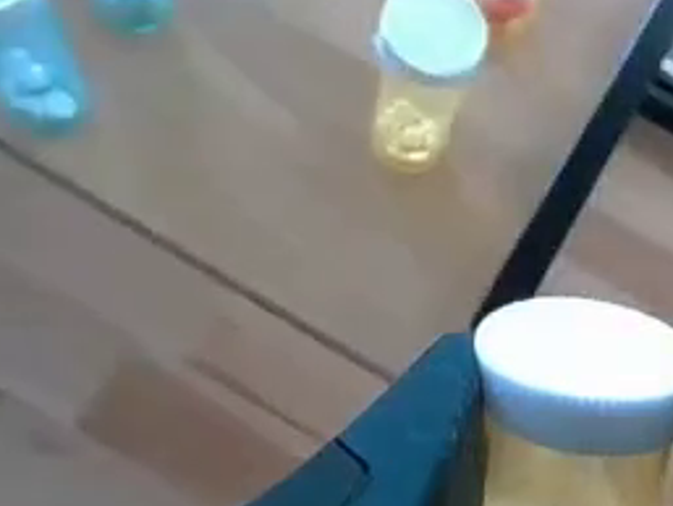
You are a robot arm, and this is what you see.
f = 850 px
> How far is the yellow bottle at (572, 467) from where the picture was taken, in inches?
3.5 inches.
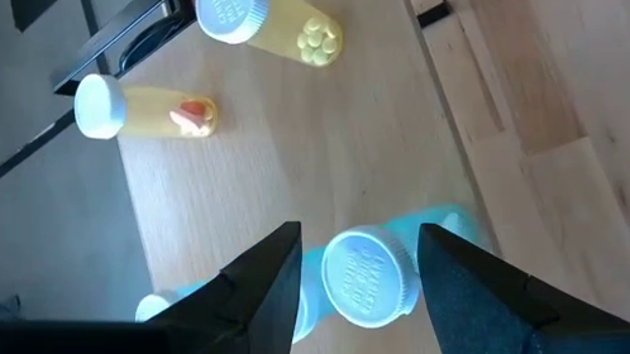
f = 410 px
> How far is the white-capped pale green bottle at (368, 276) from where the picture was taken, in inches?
4.0 inches.
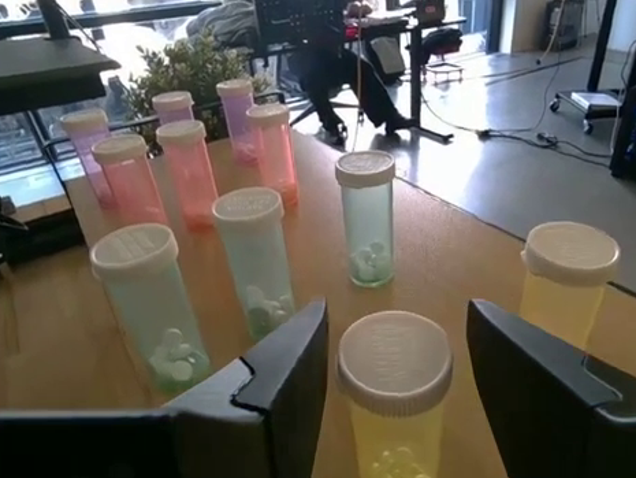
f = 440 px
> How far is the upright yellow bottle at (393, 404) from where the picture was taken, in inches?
3.2 inches.
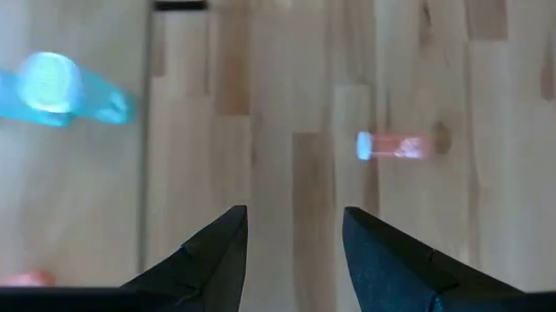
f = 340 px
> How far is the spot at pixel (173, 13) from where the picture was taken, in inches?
14.4 inches.
